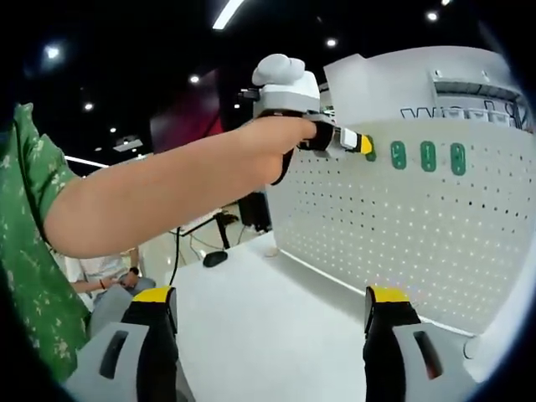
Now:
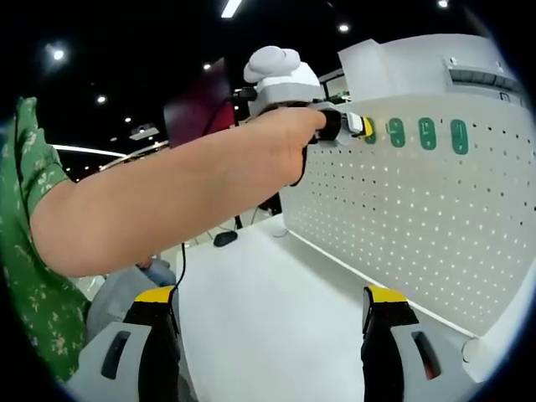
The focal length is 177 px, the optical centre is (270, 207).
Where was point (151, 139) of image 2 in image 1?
[134, 151]
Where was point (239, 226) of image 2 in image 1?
[227, 246]
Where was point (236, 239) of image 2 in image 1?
[226, 260]
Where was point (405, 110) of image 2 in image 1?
[408, 134]
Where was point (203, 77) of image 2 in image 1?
[190, 90]
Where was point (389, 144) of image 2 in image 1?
[389, 165]
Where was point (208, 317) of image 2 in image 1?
[207, 343]
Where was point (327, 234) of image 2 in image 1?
[323, 254]
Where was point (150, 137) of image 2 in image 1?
[133, 149]
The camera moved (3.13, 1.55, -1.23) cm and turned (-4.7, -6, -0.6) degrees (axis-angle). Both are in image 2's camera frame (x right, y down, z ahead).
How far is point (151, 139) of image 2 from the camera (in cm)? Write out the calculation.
Same point in image 1: (134, 151)
Lens distortion: too large to triangulate
Depth: about 448.8 cm
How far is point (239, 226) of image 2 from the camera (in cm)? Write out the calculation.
Same point in image 1: (227, 246)
Lens distortion: small
Corrected for the turn = (227, 246) rotated by (4.7, 6, 0.6) degrees = (246, 230)
Parallax in x = 246 - 239 = 7 px, too small to triangulate
Depth: about 104.0 cm
